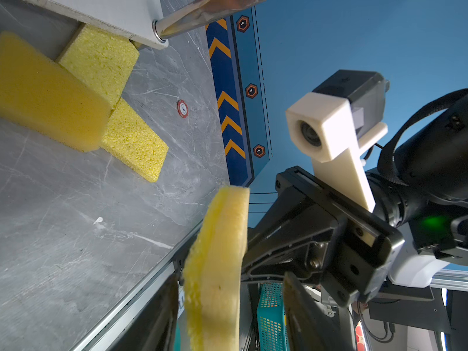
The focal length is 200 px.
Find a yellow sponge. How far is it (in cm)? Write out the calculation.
Position in the image: (19, 85)
Opposite edges: (27, 127), (57, 64)
Apparent span = sqrt((57 - 27)^2 + (127 - 64)^2) = 70 px
Real span ≈ 7.2 cm
Distance = focal length * real span / apparent span = 200 * 7.2 / 70 = 20.6 cm
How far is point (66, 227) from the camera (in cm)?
24.1
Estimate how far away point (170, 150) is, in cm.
42.9
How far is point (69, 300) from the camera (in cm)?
24.0
